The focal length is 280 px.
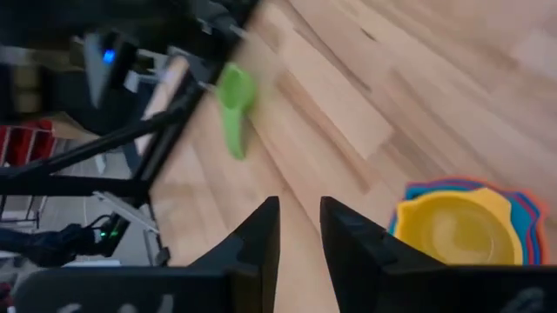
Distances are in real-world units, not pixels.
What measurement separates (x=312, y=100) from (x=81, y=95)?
1.837 metres

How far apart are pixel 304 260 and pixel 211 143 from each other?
0.255m

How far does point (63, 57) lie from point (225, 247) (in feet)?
6.542

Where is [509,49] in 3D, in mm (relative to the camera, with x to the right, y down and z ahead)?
(177, -83, 211)

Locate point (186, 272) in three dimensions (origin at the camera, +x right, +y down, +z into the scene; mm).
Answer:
(-11, 14, 35)

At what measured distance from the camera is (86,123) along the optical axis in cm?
177.9

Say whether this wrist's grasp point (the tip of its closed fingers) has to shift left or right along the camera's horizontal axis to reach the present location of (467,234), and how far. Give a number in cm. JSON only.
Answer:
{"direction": "right", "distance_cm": 10.8}

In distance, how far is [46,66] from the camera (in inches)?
61.28

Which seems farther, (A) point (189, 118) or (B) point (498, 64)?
(A) point (189, 118)

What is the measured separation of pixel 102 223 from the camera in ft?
2.443

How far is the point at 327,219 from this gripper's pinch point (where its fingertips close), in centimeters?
1.7

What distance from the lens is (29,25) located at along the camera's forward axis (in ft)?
0.522

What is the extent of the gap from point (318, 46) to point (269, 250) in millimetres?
319

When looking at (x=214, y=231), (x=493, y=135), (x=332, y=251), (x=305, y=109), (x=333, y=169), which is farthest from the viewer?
(x=214, y=231)

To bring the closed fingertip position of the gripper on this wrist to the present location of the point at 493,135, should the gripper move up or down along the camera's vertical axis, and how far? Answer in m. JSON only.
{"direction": "up", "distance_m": 0.036}

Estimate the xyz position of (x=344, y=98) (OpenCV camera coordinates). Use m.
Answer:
(0.074, -0.065, 0.308)

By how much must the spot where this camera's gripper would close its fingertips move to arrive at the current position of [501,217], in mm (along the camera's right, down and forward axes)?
(114, 14, 46)

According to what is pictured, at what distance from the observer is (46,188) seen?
19.87 inches

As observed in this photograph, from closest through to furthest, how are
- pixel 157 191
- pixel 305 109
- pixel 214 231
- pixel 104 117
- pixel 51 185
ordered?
pixel 305 109 → pixel 214 231 → pixel 51 185 → pixel 157 191 → pixel 104 117

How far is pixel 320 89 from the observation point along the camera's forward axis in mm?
331

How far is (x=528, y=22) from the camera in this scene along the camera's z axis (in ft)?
0.674

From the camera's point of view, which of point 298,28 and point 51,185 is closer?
point 298,28

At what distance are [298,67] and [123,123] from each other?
180.1 cm

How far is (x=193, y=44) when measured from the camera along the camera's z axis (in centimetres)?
43.9

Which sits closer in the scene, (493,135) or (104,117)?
(493,135)

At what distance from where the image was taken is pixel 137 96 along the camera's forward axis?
1739 mm

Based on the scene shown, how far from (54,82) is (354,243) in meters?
2.046
